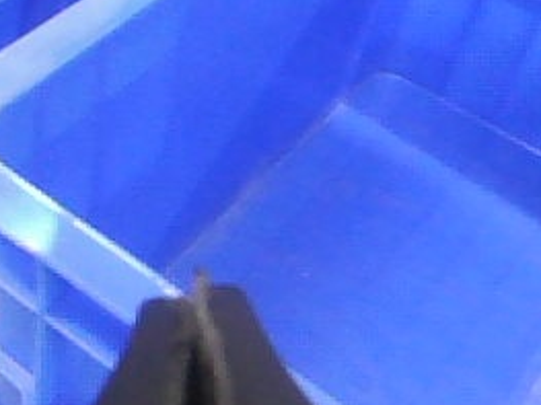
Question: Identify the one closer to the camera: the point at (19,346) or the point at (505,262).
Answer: the point at (19,346)

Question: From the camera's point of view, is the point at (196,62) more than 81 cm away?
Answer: nope

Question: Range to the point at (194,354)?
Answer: approximately 9.9 cm

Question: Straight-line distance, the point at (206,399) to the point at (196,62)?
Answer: approximately 26.5 cm

